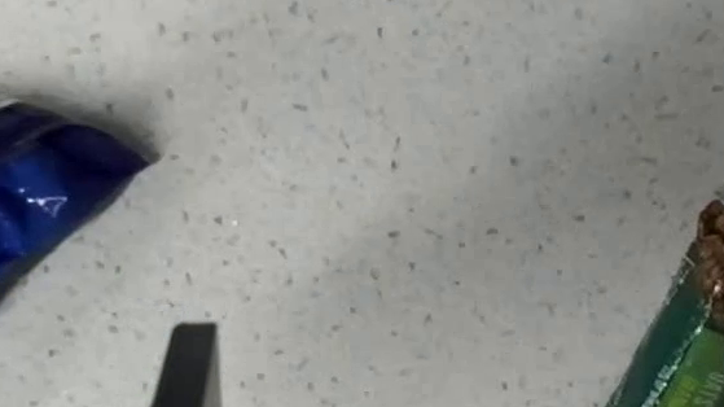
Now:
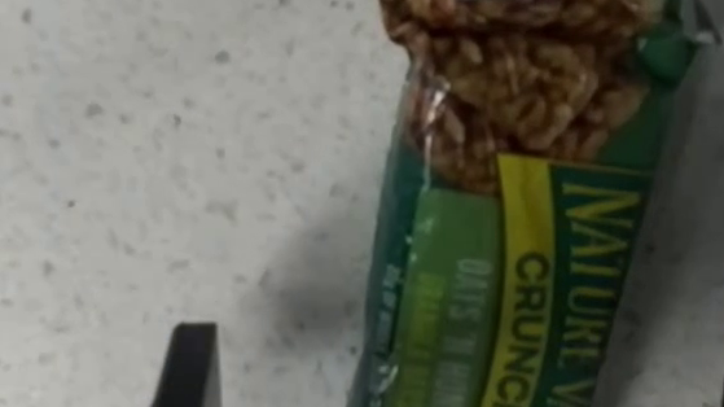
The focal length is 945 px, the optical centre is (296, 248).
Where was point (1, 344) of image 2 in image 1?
[382, 358]
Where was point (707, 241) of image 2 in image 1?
out of view
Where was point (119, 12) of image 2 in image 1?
[529, 179]
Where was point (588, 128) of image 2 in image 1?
out of view
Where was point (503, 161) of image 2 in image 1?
out of view
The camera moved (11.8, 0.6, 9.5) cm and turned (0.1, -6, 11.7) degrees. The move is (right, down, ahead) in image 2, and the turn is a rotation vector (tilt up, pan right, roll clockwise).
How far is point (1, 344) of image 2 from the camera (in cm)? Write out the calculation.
Match in image 1: (382, 358)
Lens distortion: small
Without the rotation = (382, 358) rotated by (-0.1, 6, -11.7) degrees = (504, 331)
Disparity in x = 504 - 1 = 503 px
Pixels from centre = 504 - 296 = 208 px
Depth = (focal length × move right - pixels from centre × move ahead) / disparity = (945 × 11.8 - 208 × 9.5) / 503 = (11151 - 1976) / 503 = 9175 / 503 = 18.2 cm
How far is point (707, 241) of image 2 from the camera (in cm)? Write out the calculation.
Match in image 1: out of view, so can't triangulate
Estimated depth ≈ 17.2 cm
